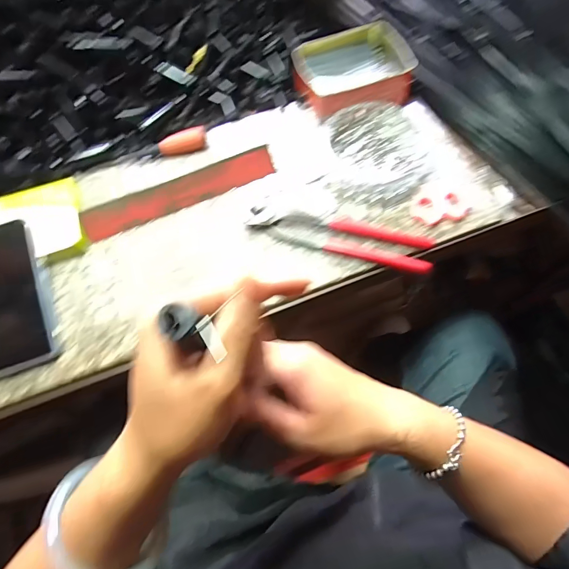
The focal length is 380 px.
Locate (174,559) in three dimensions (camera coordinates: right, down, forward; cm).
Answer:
(-11.5, 28.7, 39.6)

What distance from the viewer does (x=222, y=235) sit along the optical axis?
425 millimetres

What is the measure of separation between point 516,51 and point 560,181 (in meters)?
0.171

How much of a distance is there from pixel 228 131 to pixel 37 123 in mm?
248

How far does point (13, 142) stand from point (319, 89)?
378 millimetres

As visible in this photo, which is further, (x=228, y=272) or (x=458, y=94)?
(x=458, y=94)

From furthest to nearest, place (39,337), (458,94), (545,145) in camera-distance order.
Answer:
1. (458,94)
2. (545,145)
3. (39,337)

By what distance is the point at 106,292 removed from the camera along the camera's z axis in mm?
407

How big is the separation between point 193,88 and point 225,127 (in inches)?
3.47

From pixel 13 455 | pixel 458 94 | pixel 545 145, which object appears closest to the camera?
pixel 545 145

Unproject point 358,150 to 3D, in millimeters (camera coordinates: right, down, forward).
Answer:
(87, -158, 447)

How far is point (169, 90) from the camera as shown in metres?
0.513

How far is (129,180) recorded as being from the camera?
1.532 ft

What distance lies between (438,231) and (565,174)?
0.517 feet

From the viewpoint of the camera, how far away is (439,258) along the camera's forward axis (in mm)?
1076

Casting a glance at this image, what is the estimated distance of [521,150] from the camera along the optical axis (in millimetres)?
442

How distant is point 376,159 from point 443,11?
0.797 feet

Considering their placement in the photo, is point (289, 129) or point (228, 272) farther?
point (289, 129)

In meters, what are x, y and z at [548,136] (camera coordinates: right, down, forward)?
(0.298, -0.167, 0.430)

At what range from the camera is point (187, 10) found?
52.4 centimetres

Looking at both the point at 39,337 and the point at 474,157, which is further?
the point at 474,157

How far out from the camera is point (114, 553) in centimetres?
19.5

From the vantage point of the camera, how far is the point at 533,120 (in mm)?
440
